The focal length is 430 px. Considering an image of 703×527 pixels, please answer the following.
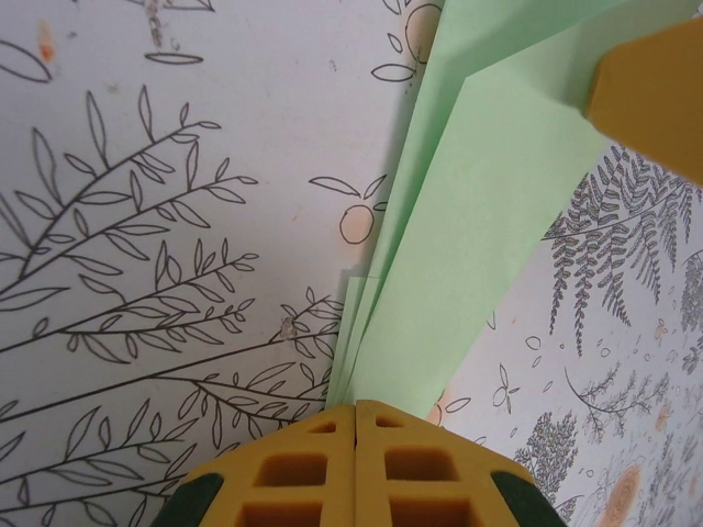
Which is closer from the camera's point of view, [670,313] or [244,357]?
[244,357]

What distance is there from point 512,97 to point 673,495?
334mm

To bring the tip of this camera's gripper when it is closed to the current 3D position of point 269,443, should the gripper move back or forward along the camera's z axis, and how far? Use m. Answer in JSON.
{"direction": "back", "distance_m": 0.021}

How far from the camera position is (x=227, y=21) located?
0.065 m

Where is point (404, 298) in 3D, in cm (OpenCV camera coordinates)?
(1.3, 0.8, 9.6)

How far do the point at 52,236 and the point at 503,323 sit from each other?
0.111 m

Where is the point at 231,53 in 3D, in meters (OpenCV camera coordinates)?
(-0.018, -0.032, 0.066)

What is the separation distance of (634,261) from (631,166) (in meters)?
0.042

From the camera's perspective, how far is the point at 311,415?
0.089 meters

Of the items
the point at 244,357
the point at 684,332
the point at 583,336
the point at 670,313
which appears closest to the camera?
the point at 244,357

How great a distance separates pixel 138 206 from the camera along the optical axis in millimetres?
63

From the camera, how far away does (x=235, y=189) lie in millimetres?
71

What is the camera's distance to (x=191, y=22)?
0.062m

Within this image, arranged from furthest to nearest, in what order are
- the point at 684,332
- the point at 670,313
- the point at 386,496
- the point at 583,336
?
the point at 684,332 → the point at 670,313 → the point at 583,336 → the point at 386,496

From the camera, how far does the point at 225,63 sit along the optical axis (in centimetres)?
6.6

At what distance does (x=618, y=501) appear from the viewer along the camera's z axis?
223 millimetres

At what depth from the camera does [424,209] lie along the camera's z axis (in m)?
0.094

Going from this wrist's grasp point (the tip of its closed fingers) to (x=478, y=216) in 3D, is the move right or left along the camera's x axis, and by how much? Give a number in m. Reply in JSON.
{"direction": "right", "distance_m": 0.029}

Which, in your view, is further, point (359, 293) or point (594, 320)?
point (594, 320)

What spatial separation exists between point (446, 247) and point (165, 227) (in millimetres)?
61

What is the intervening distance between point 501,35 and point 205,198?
2.83 inches

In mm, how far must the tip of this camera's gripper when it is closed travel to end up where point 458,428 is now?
43

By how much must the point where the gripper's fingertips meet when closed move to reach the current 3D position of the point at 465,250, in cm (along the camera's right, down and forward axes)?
(2.6, -3.8, 0.9)

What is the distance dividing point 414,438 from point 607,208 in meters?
0.124

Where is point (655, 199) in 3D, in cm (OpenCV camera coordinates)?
(12.7, -2.7, 17.7)

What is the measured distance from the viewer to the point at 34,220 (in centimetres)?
5.6
